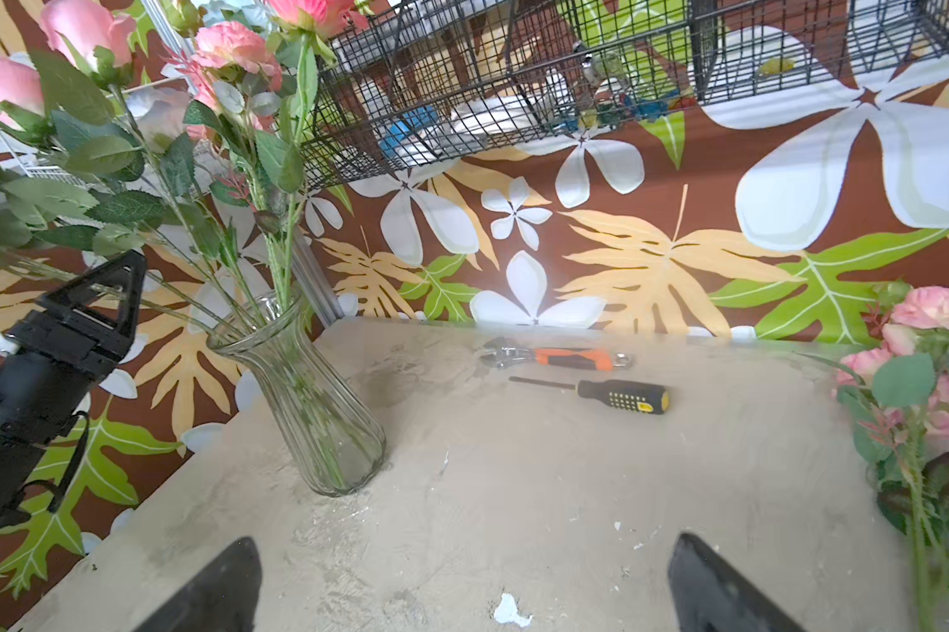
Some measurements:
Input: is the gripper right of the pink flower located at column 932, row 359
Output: No.
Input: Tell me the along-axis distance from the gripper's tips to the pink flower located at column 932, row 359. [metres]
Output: Approx. 0.210 m.
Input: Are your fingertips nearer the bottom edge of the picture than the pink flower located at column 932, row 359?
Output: Yes.
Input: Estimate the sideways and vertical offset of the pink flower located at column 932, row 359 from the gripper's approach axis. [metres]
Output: Right 0.349 m; down 0.079 m.
